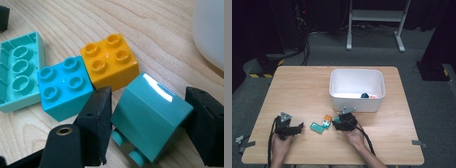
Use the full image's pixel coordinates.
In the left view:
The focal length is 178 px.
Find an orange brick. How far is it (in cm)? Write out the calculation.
Location: (110, 59)
Endpoints: (101, 40), (121, 87)
Apparent size = √((121 − 101)² + (87 − 40)²) = 51 px
Physical size ≈ 3.5 cm
Depth = focal length × physical size ÷ apparent size = 178 × 3.5 ÷ 51 = 12.2 cm
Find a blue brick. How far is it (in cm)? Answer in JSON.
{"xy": [61, 85], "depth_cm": 11.0}
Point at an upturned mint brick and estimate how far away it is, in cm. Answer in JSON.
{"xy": [19, 71], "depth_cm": 13.6}
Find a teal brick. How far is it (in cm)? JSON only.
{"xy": [149, 116], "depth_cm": 7.7}
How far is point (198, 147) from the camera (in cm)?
7.9
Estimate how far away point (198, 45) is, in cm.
11.6
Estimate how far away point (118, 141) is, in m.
0.089
